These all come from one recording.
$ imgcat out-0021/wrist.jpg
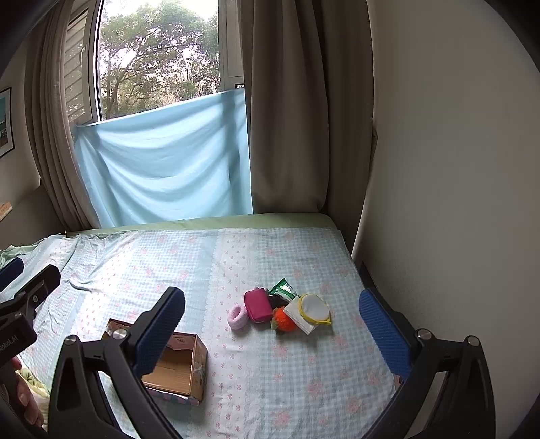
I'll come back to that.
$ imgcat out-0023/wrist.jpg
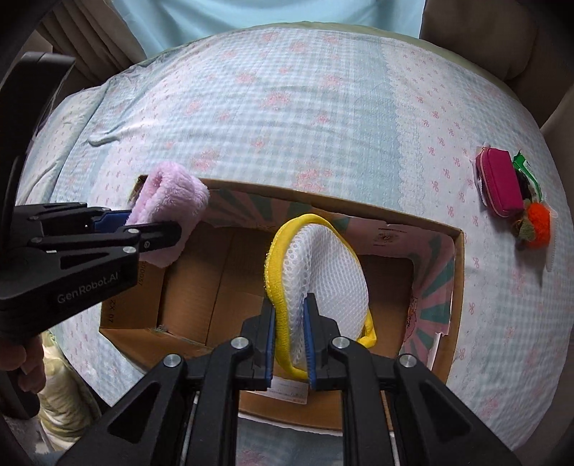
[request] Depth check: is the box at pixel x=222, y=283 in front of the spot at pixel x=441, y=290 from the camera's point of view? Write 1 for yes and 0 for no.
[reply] 0
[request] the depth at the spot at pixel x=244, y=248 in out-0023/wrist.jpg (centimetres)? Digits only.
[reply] 25.3
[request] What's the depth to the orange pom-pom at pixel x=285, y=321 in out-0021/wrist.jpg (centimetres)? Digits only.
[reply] 52.7
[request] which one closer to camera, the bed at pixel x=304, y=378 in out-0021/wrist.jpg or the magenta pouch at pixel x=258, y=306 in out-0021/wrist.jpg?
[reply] bed
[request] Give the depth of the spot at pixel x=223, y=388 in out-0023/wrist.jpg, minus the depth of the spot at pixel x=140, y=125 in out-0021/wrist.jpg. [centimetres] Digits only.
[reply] -85.3
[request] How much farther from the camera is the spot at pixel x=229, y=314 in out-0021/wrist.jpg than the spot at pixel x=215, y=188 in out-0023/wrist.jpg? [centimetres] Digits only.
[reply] 38.7
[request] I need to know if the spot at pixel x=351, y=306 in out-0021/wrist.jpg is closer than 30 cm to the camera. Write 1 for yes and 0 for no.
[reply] 0
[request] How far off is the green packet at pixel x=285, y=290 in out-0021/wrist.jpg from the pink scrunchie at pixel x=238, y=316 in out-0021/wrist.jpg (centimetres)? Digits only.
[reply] 16.7
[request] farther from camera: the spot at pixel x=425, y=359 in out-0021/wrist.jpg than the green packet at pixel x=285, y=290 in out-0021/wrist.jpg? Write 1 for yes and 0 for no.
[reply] 0
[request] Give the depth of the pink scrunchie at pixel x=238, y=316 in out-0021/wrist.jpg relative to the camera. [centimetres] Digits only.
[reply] 55.5
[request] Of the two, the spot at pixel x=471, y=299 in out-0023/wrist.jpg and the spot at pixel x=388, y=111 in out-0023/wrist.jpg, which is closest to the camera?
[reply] spot at pixel x=471, y=299 in out-0023/wrist.jpg
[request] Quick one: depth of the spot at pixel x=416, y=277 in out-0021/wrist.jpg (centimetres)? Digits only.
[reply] 55.9
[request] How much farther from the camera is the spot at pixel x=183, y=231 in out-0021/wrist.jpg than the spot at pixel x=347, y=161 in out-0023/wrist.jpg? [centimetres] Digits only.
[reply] 68.0
